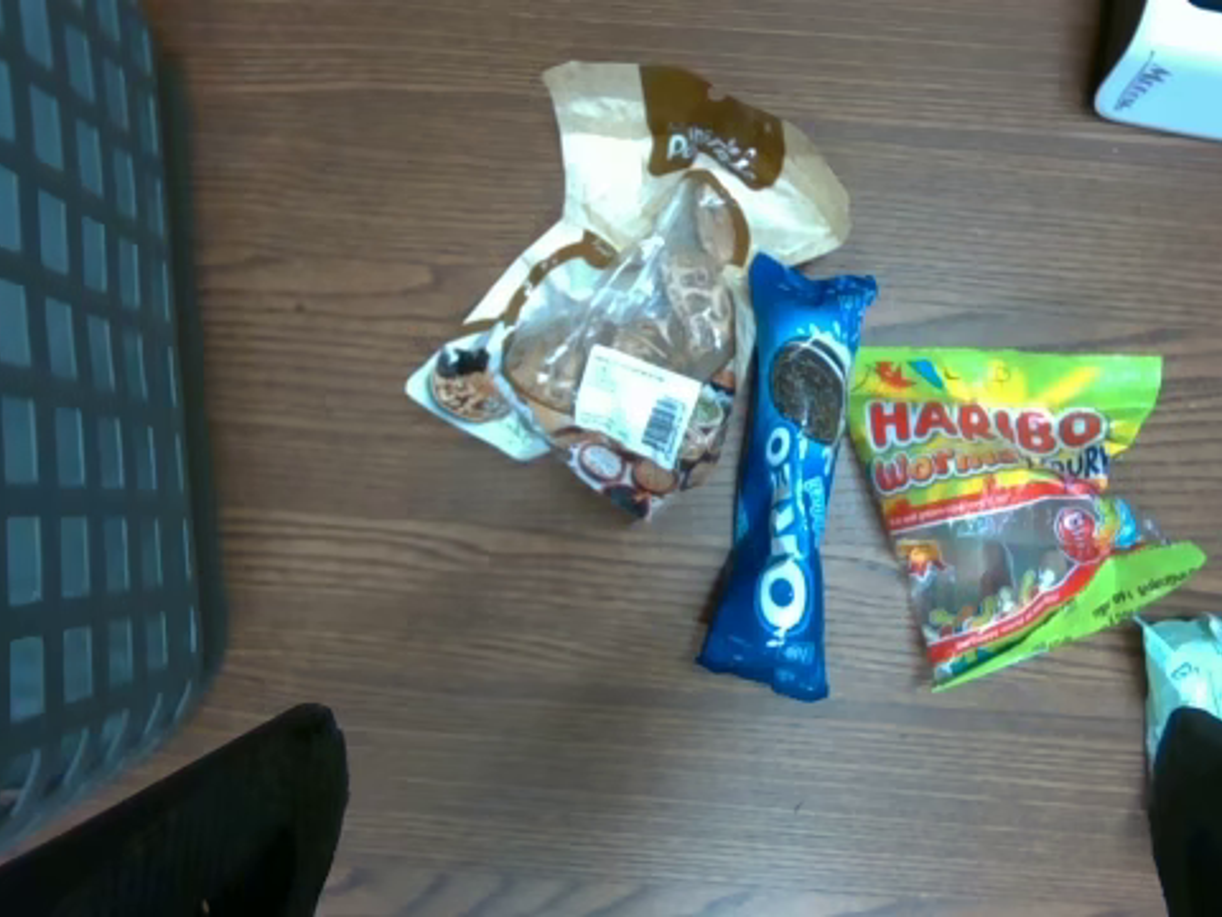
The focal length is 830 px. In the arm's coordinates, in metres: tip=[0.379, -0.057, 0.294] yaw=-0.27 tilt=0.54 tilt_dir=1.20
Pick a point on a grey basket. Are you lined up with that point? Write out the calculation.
Grey basket: at (67, 551)
Where the gripper would land: (694, 583)
Gap right in the image ≈ -0.207 m
Gap up in the image ≈ 0.017 m
Image right, in the arm's axes = (cos(yaw), sin(yaw)) = (cos(-0.27), sin(-0.27)) = (0.964, -0.267)
Image up, in the arm's axes = (-sin(yaw), cos(yaw)) = (0.267, 0.964)
Move = gap right * image right + gap up * image up = -0.207 * (0.964, -0.267) + 0.017 * (0.267, 0.964) = (-0.195, 0.072) m
Target = tip + move = (0.379, -0.057) + (-0.195, 0.072) = (0.184, 0.015) m
Distance to move = sqrt((-0.195)^2 + 0.072^2) = 0.208 m
Lined up (within 0.02 m)? 0.208 >= 0.02, so no
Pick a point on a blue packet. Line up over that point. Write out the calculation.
Blue packet: at (765, 640)
Where the gripper would land: (694, 583)
Gap right in the image ≈ 0.030 m
Gap up in the image ≈ -0.021 m
Image right, in the arm's axes = (cos(yaw), sin(yaw)) = (cos(-0.27), sin(-0.27)) = (0.964, -0.267)
Image up, in the arm's axes = (-sin(yaw), cos(yaw)) = (0.267, 0.964)
Move = gap right * image right + gap up * image up = 0.030 * (0.964, -0.267) + (-0.021) * (0.267, 0.964) = (0.023, -0.028) m
Target = tip + move = (0.379, -0.057) + (0.023, -0.028) = (0.402, -0.085) m
Distance to move = sqrt(0.023^2 + (-0.028)^2) = 0.036 m
Lined up already (within 0.02 m)? 0.036 >= 0.02, so no
